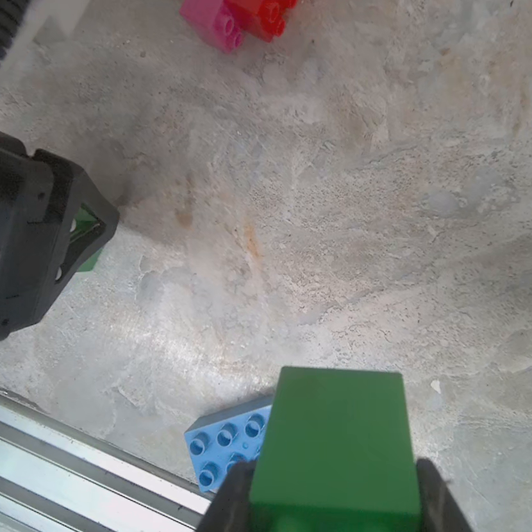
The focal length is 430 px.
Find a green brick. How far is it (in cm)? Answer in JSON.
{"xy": [332, 493], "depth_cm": 7.7}
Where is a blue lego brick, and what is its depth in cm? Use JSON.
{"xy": [225, 435], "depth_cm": 23.6}
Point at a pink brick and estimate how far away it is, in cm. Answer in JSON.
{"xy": [204, 10], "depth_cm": 22.6}
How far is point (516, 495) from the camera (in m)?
0.235
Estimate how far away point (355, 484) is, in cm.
7.9
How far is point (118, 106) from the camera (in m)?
0.263
